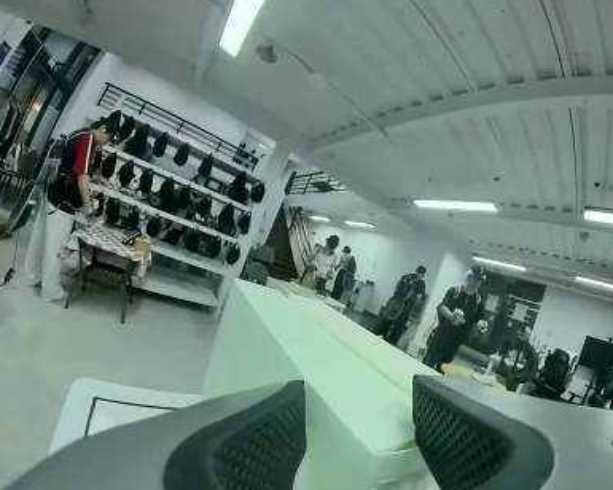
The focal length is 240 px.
### Depth reading at point x=550, y=83? (in metres) Round it.
About 0.9 m.

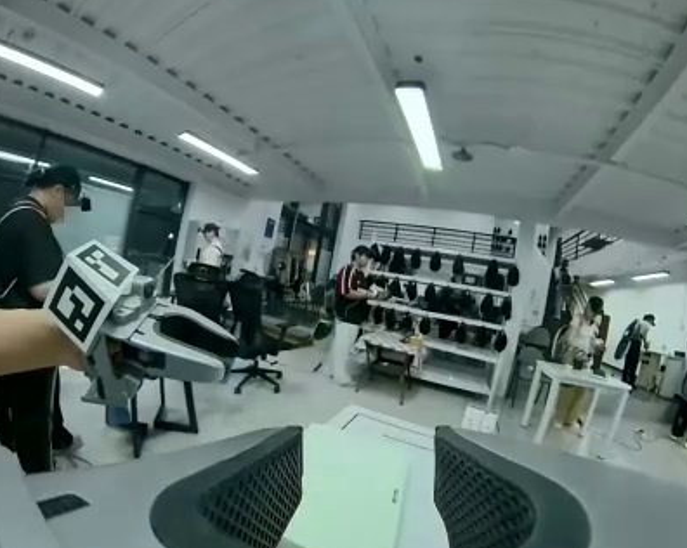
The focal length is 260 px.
### Depth reading at point x=441, y=337? (in metres) Round it.
About 3.3 m.

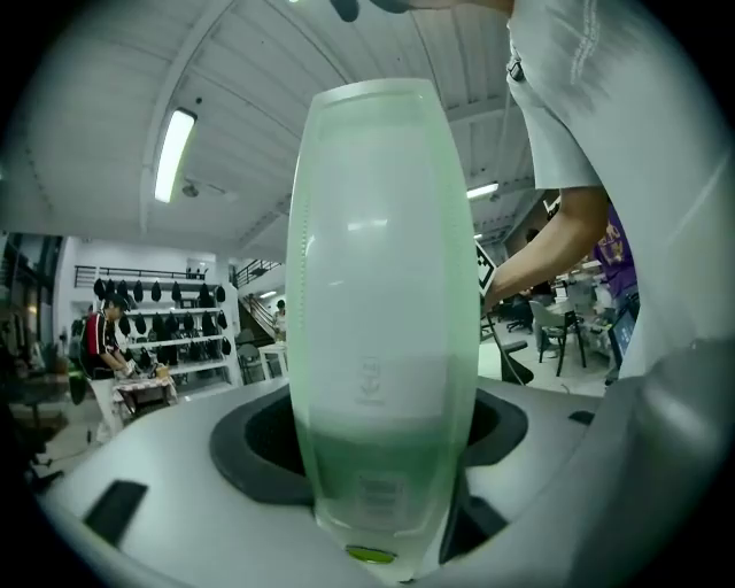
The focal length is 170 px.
### Depth reading at point x=513, y=170? (in metres) Round it.
About 2.1 m.

